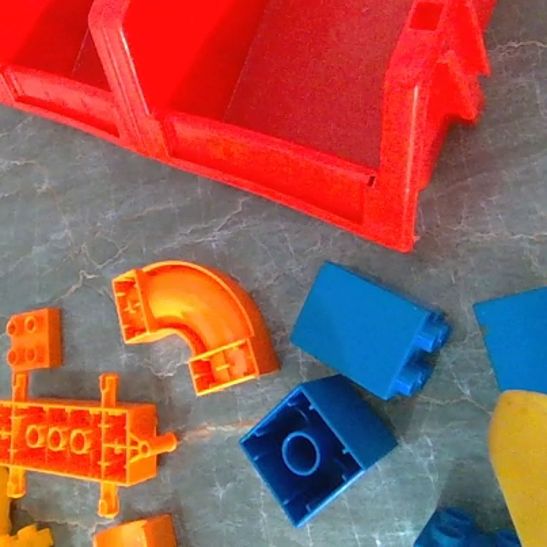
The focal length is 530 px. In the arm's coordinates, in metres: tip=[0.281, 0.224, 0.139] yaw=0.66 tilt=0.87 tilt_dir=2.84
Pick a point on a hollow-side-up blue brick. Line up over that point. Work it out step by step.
Hollow-side-up blue brick: pixel (315, 445)
Spot straight below the gripper: (387, 380)
Offset right in the picture ≈ -0.021 m
Offset up in the picture ≈ -0.020 m
Picture right, in the arm's axes = (cos(yaw), sin(yaw)) = (cos(0.66), sin(0.66)) = (0.790, 0.613)
Picture up, in the arm's axes = (-sin(yaw), cos(yaw)) = (-0.613, 0.790)
Move = offset right × picture right + offset up × picture up = -0.021 × (0.790, 0.613) + (-0.020) × (-0.613, 0.790) = (-0.004, -0.029) m
New position = tip + move = (0.281, 0.224) + (-0.004, -0.029) = (0.277, 0.195) m
Length of the move = √((-0.004)² + (-0.029)²) = 0.029 m
Already lined up (within 0.02 m)? 0.029 ≥ 0.02, so no
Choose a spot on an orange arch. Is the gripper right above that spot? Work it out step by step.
Orange arch: pixel (197, 323)
Spot straight below the gripper: (387, 380)
Offset right in the picture ≈ -0.086 m
Offset up in the picture ≈ 0.019 m
Picture right, in the arm's axes = (cos(yaw), sin(yaw)) = (cos(0.66), sin(0.66)) = (0.790, 0.613)
Picture up, in the arm's axes = (-sin(yaw), cos(yaw)) = (-0.613, 0.790)
Move = offset right × picture right + offset up × picture up = -0.086 × (0.790, 0.613) + 0.019 × (-0.613, 0.790) = (-0.080, -0.038) m
New position = tip + move = (0.281, 0.224) + (-0.080, -0.038) = (0.201, 0.186) m
Length of the move = √((-0.080)² + (-0.038)²) = 0.089 m
Lined up (within 0.02 m)? 0.089 ≥ 0.02, so no
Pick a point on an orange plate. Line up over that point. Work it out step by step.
Orange plate: pixel (71, 440)
Spot straight below the gripper: (387, 380)
Offset right in the picture ≈ -0.153 m
Offset up in the picture ≈ -0.034 m
Picture right, in the arm's axes = (cos(yaw), sin(yaw)) = (cos(0.66), sin(0.66)) = (0.790, 0.613)
Picture up, in the arm's axes = (-sin(yaw), cos(yaw)) = (-0.613, 0.790)
Move = offset right × picture right + offset up × picture up = -0.153 × (0.790, 0.613) + (-0.034) × (-0.613, 0.790) = (-0.100, -0.121) m
New position = tip + move = (0.281, 0.224) + (-0.100, -0.121) = (0.181, 0.103) m
Length of the move = √((-0.100)² + (-0.121)²) = 0.157 m
Already lined up (within 0.02 m)? 0.157 ≥ 0.02, so no
